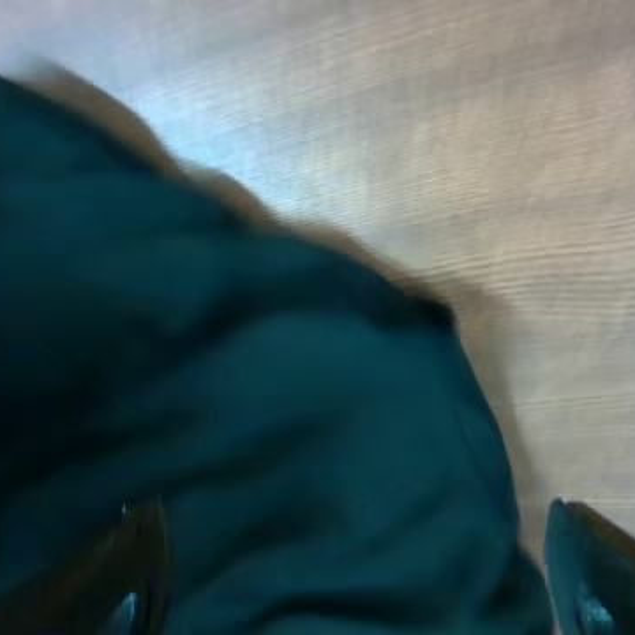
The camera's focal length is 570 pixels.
lateral offset of the dark cloth at (x=90, y=350) from the gripper fingers in millimeters? Format: JSON Count right as positive. -> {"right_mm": -145}
How far ahead of your fingertips is the dark cloth at (x=90, y=350), counting only the way the gripper faces in millimeters? Format: JSON -> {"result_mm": 186}
